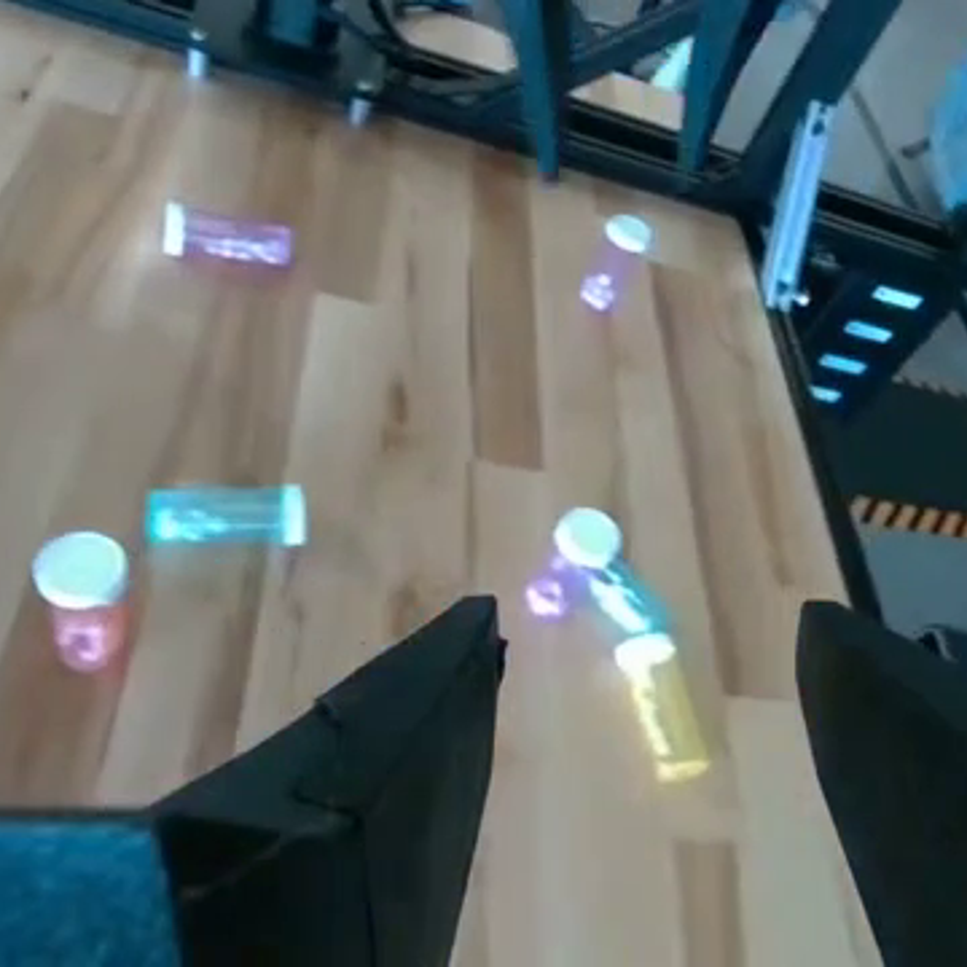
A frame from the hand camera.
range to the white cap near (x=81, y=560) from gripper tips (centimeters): 25.8
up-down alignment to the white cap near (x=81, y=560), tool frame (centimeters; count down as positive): 6.7
